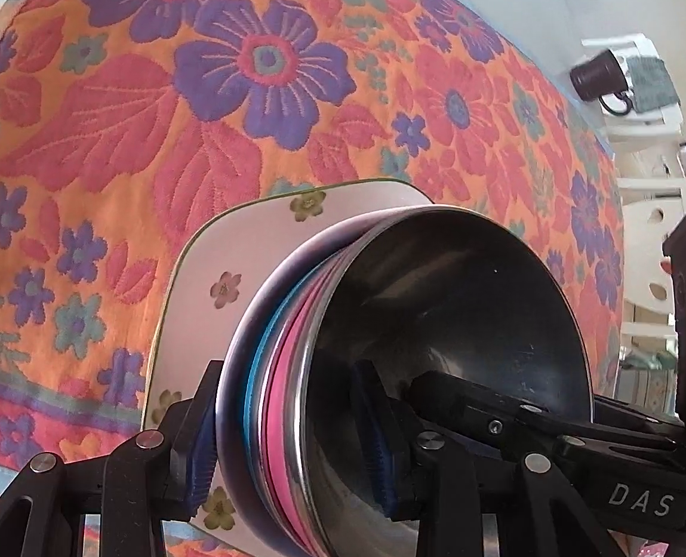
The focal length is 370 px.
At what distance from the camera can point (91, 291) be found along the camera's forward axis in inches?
5.40

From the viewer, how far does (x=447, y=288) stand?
14.5 cm

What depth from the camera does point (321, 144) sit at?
19.8 centimetres

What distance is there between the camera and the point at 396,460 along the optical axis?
0.07 m

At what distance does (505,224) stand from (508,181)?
0.135 ft

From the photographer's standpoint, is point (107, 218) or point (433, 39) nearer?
point (107, 218)

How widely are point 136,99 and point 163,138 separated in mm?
27

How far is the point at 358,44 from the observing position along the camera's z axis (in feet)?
0.72

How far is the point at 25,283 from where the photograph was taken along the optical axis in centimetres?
12.0

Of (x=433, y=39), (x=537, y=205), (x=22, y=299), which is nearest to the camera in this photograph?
(x=22, y=299)

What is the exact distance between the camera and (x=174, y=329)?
11.9 cm

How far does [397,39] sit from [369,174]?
12.8 cm

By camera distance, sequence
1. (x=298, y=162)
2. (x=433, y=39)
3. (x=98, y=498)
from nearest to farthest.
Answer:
1. (x=98, y=498)
2. (x=298, y=162)
3. (x=433, y=39)

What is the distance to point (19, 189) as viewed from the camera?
118 mm

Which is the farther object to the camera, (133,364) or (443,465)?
(133,364)

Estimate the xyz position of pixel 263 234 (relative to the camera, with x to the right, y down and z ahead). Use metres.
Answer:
(-0.031, -0.017, 0.139)

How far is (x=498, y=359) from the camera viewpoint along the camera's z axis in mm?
147

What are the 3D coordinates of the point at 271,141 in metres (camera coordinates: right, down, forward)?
(-0.036, -0.073, 0.183)

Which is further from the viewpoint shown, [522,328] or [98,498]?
[522,328]

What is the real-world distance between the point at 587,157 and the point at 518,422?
1.486ft

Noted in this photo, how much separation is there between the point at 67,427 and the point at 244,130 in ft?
0.57

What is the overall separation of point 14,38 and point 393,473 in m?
0.26

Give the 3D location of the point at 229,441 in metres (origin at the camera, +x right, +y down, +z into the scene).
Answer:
(-0.031, 0.046, 0.092)
